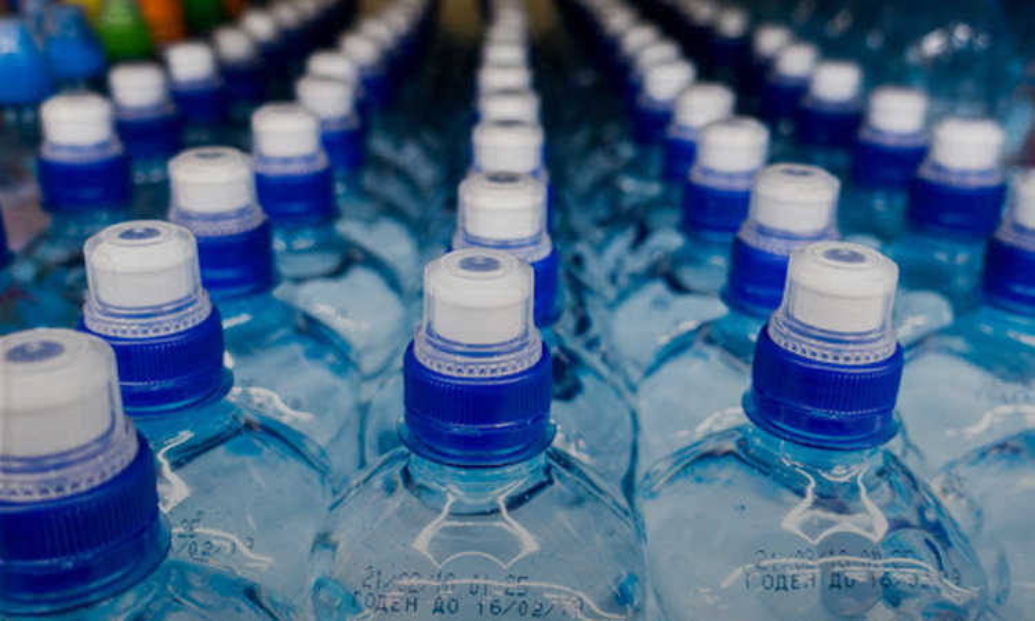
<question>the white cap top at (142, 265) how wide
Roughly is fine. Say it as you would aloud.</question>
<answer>Twenty-three millimetres.</answer>
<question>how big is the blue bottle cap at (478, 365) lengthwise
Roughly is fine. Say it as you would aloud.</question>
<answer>Forty-four millimetres.</answer>
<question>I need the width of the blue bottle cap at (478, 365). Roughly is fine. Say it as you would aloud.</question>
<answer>Twenty-nine millimetres.</answer>
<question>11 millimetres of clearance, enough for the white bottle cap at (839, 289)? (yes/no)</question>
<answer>No.</answer>
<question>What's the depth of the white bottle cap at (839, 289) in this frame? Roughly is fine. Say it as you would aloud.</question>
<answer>Three hundred twenty-nine millimetres.</answer>
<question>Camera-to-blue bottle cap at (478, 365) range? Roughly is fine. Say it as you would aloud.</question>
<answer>Three hundred eighteen millimetres.</answer>
